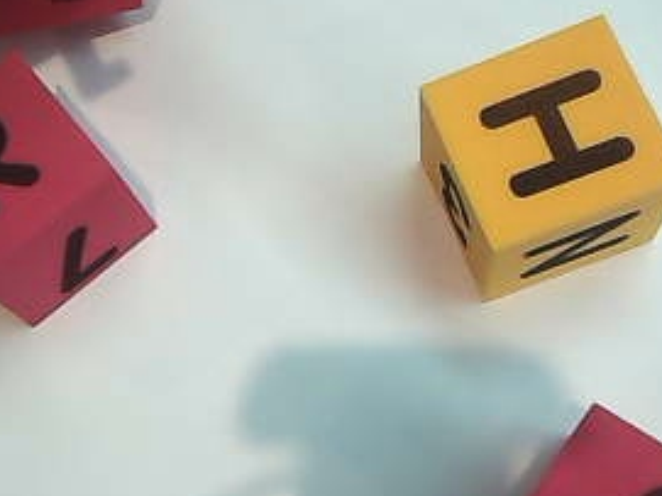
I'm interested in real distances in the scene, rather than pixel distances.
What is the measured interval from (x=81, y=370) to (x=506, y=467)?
129mm

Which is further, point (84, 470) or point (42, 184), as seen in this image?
point (84, 470)

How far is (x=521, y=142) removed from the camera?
0.291 metres

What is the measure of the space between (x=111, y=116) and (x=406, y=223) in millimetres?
103

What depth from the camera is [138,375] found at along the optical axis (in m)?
0.333

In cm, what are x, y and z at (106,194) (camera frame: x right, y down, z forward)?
(-6.2, -1.5, 30.6)

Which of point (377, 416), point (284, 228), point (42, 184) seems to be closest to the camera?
point (42, 184)

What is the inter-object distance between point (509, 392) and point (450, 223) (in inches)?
2.10

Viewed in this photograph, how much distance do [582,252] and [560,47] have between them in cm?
5.7

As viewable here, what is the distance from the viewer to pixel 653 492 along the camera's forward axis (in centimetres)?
26.2

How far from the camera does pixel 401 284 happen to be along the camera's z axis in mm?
334

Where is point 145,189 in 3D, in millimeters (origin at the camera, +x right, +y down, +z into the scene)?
(-59, -19, 352)

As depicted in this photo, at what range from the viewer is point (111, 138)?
1.177ft

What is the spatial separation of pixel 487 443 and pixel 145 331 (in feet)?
0.350

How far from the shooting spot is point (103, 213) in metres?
0.313

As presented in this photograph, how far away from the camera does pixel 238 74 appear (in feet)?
1.184

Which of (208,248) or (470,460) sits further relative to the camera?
(208,248)

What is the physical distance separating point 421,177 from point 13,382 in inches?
5.54

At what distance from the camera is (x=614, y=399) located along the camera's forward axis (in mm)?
319

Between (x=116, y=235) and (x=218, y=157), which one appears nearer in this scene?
(x=116, y=235)

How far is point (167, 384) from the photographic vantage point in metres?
0.331

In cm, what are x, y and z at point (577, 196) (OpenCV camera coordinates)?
(6.1, -1.2, 28.6)

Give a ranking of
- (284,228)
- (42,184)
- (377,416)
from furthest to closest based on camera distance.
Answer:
(284,228) → (377,416) → (42,184)
